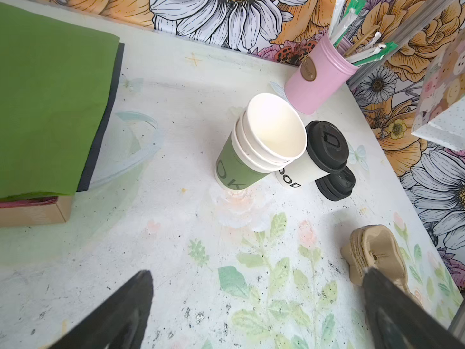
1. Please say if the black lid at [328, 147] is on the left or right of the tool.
right
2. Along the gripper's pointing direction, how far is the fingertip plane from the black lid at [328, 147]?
about 243 mm
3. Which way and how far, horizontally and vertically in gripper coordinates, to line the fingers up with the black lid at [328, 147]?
109 mm to the right / 46 mm down
